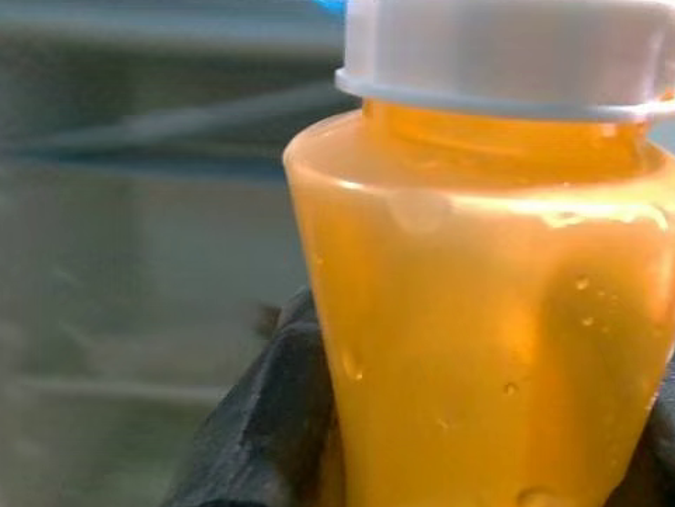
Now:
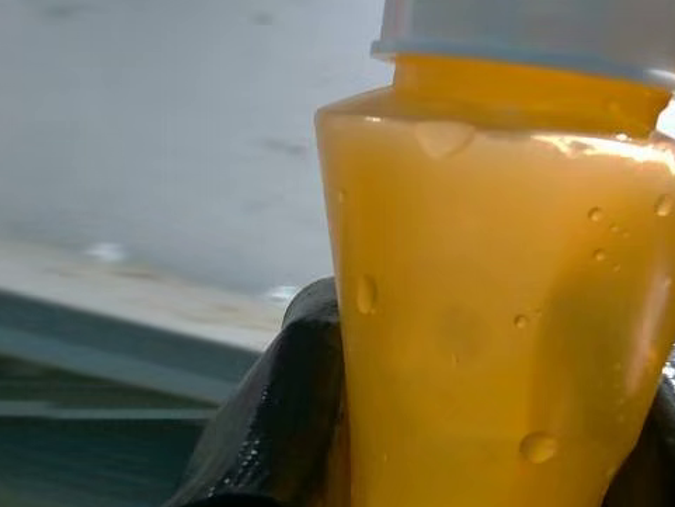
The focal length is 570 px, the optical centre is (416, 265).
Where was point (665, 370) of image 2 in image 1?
on the gripper
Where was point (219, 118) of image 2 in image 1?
out of view
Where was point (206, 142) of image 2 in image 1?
out of view
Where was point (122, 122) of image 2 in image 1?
out of view
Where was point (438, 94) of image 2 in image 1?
moved
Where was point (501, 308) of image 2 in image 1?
moved
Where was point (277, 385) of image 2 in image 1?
on the gripper
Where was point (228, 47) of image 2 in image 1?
out of view
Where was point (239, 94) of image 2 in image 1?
out of view
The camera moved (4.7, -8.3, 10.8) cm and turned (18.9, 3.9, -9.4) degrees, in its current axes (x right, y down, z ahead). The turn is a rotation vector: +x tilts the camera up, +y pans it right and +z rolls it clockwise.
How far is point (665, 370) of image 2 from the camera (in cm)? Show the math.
In image 1: it moves with the camera, so can't triangulate
Depth by eye ≈ 6.5 cm
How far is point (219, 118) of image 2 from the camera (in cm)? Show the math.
In image 1: out of view, so can't triangulate
Depth by eye ≈ 84.8 cm
